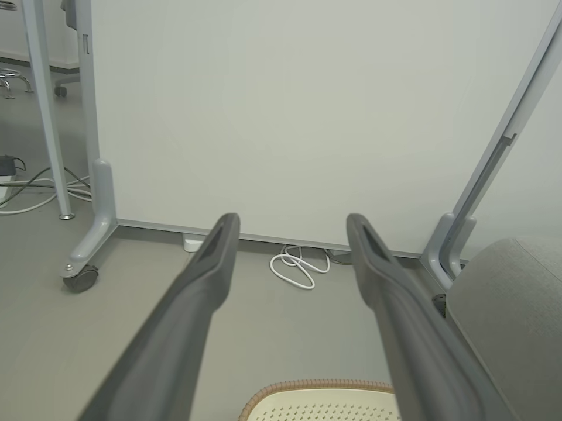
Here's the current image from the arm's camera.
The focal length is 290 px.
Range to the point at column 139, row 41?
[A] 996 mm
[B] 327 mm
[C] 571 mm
[C]
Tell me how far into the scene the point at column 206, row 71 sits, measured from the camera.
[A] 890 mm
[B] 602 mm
[B]
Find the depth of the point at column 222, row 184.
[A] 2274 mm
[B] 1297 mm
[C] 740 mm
[C]
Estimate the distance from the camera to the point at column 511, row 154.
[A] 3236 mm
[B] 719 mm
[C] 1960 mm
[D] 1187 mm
[B]
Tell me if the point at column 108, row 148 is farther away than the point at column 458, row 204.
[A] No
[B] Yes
[A]
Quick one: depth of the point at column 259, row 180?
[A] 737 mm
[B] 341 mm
[A]
